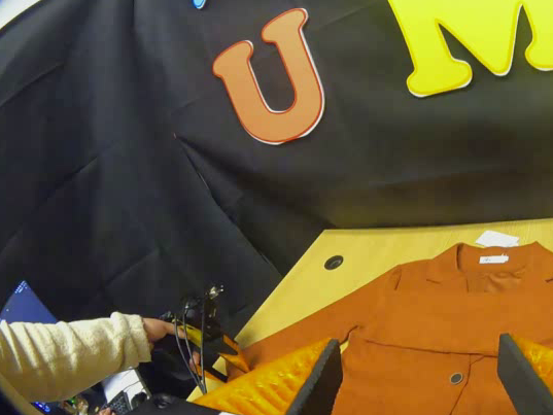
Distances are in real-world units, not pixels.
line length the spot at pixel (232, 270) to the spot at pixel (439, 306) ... 73.9 centimeters
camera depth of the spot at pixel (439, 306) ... 47.8 centimeters
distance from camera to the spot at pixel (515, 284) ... 41.9 centimeters
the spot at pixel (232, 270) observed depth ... 108.9 centimeters
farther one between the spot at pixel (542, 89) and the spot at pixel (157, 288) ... The spot at pixel (157, 288)
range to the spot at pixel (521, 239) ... 49.7 centimeters
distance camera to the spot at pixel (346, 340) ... 55.8 centimeters
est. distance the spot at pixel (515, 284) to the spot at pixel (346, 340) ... 32.2 centimeters
